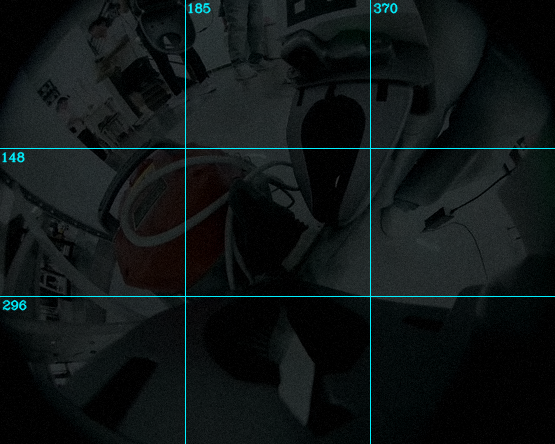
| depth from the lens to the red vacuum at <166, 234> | 7.5 cm |
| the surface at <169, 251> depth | 8.6 cm |
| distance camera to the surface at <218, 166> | 11.7 cm |
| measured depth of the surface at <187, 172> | 10.7 cm |
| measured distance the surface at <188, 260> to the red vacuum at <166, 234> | 3.8 cm |
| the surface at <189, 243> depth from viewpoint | 9.8 cm |
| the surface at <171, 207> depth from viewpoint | 9.0 cm |
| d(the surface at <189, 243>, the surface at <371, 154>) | 14.5 cm |
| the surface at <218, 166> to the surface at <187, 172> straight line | 3.1 cm |
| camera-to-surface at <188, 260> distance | 10.2 cm |
